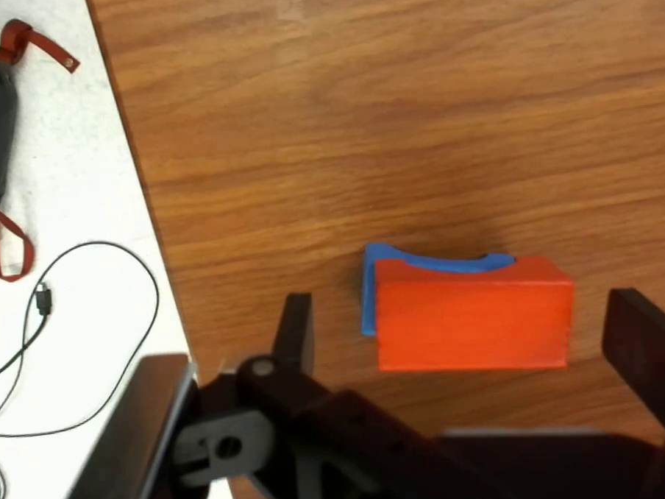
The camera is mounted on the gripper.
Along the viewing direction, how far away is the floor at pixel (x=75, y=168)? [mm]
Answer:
948 millimetres.
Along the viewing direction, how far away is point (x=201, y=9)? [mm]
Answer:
205 millimetres.
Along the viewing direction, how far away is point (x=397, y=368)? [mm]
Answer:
179 millimetres.
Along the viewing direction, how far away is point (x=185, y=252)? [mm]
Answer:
226 millimetres.
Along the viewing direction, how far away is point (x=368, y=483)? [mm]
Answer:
79 millimetres.
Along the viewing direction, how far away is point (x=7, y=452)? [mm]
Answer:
1070 millimetres.
